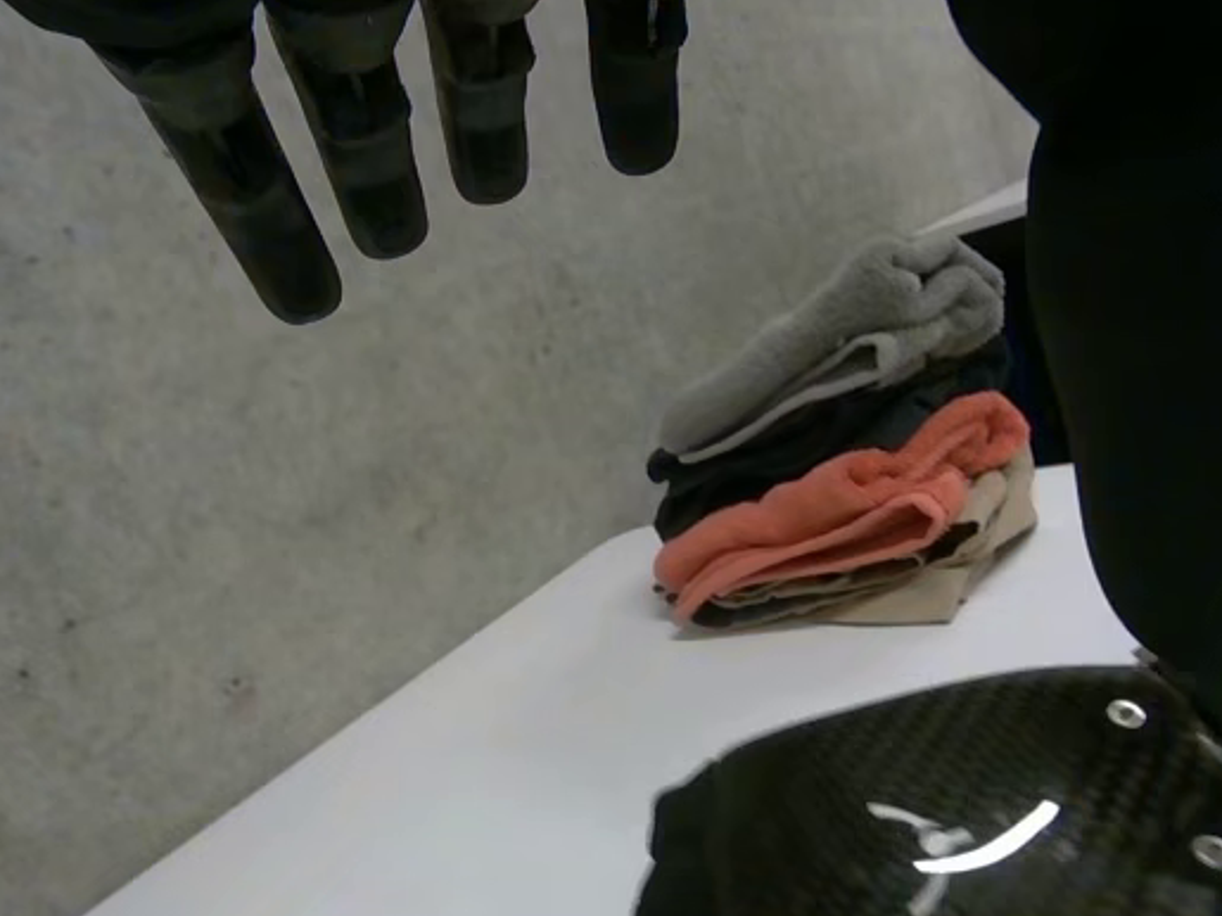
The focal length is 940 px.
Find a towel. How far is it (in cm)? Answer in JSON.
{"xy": [909, 304], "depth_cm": 53.4}
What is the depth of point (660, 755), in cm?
51.3
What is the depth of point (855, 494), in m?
0.54
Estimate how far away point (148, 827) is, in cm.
62.4
